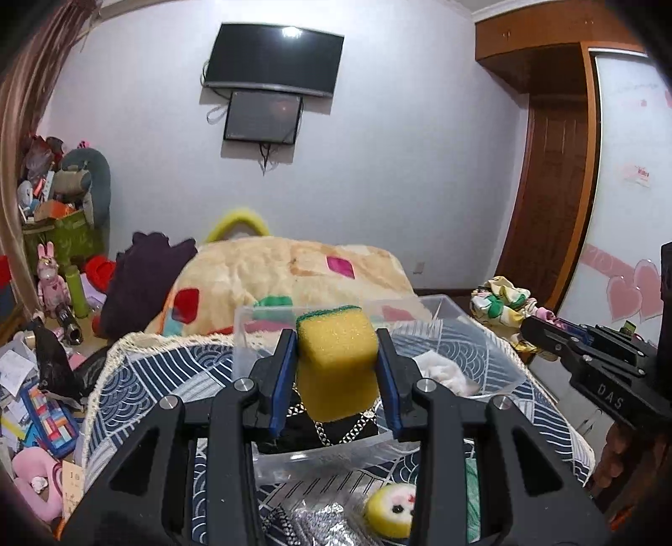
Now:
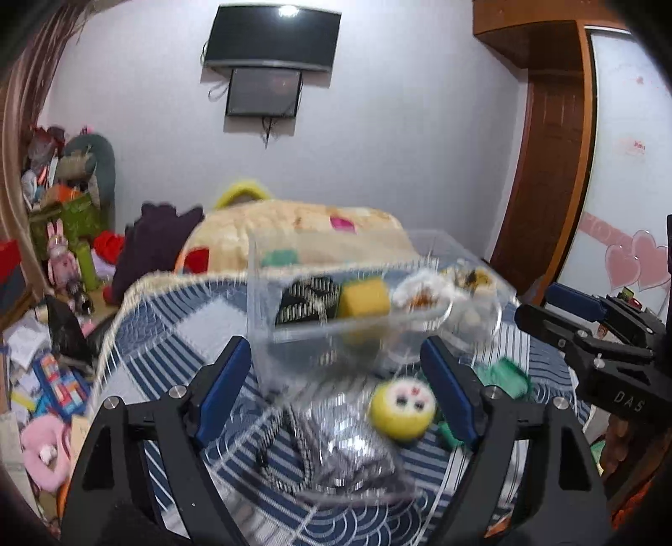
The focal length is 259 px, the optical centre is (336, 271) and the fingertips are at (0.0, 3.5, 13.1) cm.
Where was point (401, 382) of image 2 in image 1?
[400, 489]
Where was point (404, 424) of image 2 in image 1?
[399, 529]
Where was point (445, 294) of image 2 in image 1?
[455, 386]
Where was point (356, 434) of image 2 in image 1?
[348, 540]
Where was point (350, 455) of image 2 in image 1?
out of view
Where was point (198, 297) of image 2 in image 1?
[183, 362]
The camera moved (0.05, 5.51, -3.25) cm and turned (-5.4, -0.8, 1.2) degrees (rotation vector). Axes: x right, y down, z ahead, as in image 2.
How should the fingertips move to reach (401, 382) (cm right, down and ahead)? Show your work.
In image 1: (400, 489)
Lens distortion: too large to triangulate
Estimated depth: about 17.4 cm
Right of the camera: about 4.8 cm
Down from the camera: about 8.2 cm
Offset = (right, down, depth) - fingertips = (4.8, 8.2, 17.4) - (0.0, 3.5, 13.1) = (4.8, 4.7, 4.3) cm
Would closing now pinch that exact spot? no
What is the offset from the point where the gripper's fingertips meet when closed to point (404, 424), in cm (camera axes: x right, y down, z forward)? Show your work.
In image 1: (399, 529)
Lens distortion: too large to triangulate
Estimated depth: about 15.0 cm
Right of the camera: about 4.6 cm
Down from the camera: about 10.5 cm
Offset = (right, down, depth) - fingertips = (4.6, 10.5, 15.0) - (0.0, 3.5, 13.1) = (4.6, 7.0, 1.9) cm
Would closing now pinch that exact spot? no
